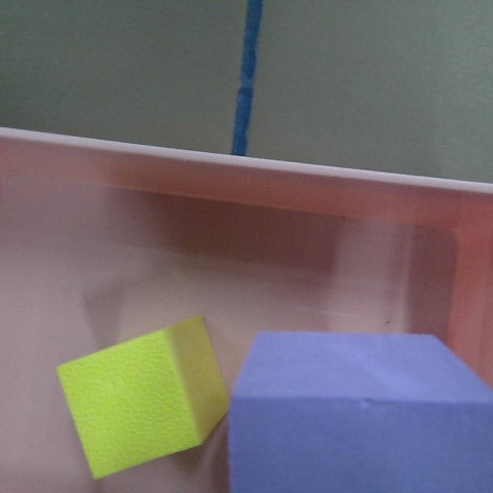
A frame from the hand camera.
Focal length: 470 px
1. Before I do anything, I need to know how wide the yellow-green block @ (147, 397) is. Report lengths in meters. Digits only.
0.082
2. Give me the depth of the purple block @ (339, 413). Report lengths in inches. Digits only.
4.1
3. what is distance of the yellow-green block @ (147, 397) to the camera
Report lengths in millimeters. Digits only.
242
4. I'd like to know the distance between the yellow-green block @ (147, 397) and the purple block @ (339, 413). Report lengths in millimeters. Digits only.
169
